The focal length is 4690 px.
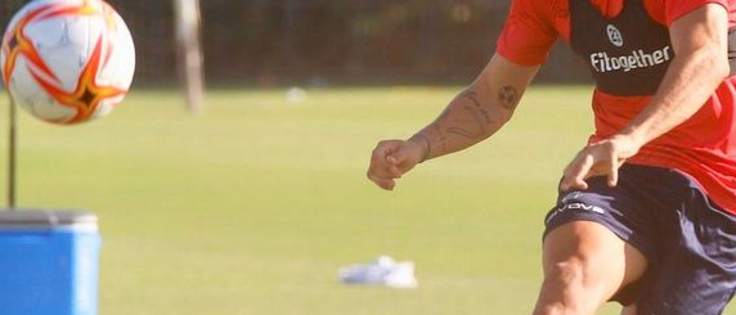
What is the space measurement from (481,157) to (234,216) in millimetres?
12557

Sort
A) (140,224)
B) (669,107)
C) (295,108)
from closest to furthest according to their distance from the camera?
(669,107) < (140,224) < (295,108)

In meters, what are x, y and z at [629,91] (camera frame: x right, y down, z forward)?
(0.66, -0.16, 11.74)

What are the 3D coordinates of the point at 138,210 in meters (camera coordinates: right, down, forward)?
(-1.89, 0.43, 38.67)

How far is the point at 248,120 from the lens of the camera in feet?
213

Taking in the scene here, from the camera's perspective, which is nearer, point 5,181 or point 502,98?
point 502,98

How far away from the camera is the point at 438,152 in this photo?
460 inches

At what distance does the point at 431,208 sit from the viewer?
38878 millimetres

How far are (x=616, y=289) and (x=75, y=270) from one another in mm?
11094

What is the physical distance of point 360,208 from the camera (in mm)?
38959

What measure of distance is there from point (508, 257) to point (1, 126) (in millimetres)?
32444

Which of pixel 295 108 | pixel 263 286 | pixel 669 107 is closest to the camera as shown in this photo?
pixel 669 107

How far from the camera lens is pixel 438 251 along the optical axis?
31.9 m

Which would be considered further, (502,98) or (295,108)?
(295,108)

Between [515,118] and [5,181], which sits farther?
[515,118]

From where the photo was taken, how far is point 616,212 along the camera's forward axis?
36.6ft

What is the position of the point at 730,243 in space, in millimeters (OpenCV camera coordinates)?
(880, 210, 11376)

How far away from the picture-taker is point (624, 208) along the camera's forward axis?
11.2 meters

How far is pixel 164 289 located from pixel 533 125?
3232 cm

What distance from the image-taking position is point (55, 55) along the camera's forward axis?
17.0m

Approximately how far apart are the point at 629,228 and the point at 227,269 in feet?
60.8

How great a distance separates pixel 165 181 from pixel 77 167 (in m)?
3.87

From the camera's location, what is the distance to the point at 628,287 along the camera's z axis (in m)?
11.3
